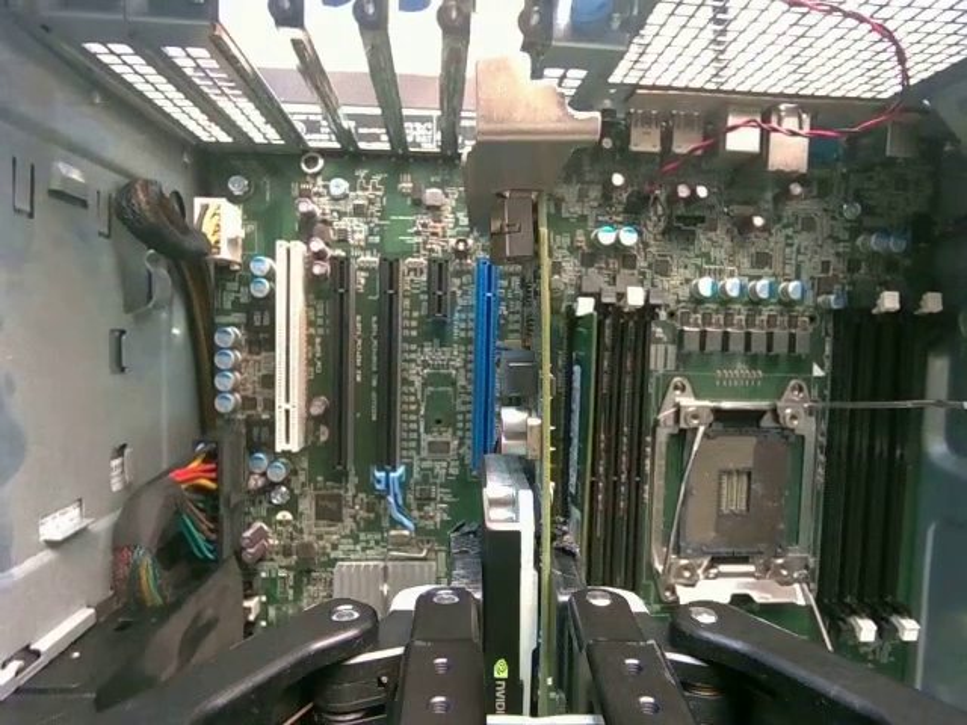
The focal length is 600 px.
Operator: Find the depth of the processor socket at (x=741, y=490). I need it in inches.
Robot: Depth: 10.7 in.
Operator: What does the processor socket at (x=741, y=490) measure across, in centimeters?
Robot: Somewhere near 8.0 cm.
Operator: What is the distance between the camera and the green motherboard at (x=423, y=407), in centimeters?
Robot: 26.0 cm.
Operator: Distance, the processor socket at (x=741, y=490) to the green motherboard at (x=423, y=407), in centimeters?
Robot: I get 15.0 cm.
